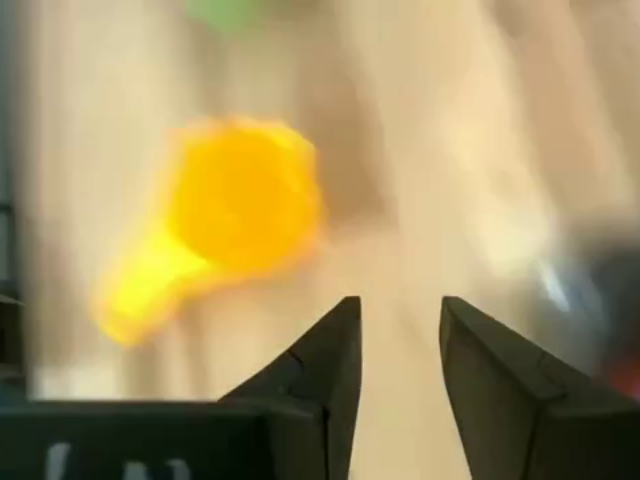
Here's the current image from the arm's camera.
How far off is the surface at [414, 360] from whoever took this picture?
9.1 inches

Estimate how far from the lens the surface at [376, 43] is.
11.0 inches

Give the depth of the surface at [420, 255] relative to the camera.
9.6 inches

